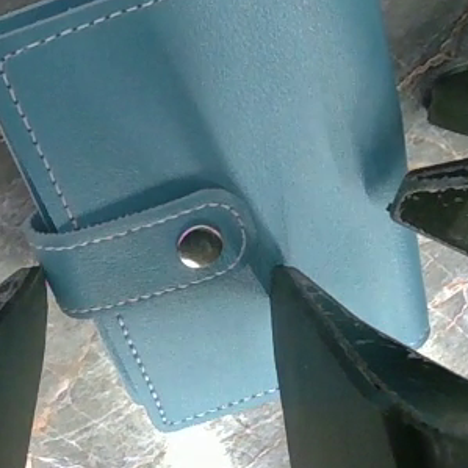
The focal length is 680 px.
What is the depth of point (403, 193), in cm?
13.3
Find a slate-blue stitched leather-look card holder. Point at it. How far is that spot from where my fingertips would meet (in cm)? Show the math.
Where the fingertips would meet: pixel (158, 285), depth ≈ 14.9 cm
Slate-blue stitched leather-look card holder: pixel (191, 88), depth ≈ 12.5 cm
Ahead = object depth - fingertip depth = 12.5 - 14.9 = -2.4 cm
Right of the fingertips ≈ 0.6 cm
Down from the fingertips ≈ -3.9 cm
Distance = √(ahead² + right² + down²) = √((-2.4)² + 0.6² + (-3.9)²) = 4.6 cm
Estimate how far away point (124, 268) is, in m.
0.14
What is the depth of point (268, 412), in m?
0.19
